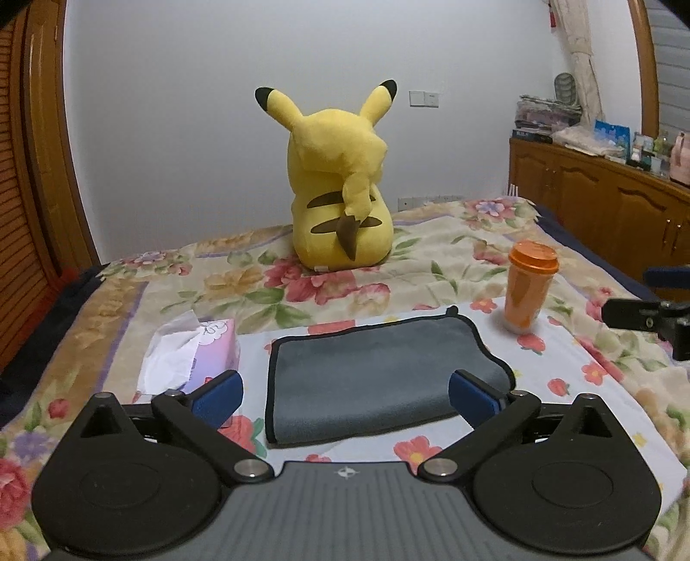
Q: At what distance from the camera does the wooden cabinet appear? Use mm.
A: around 1081 mm
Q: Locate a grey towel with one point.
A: column 380, row 380
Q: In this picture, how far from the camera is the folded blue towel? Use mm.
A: no folded blue towel in this image
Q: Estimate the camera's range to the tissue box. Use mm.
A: around 364 mm
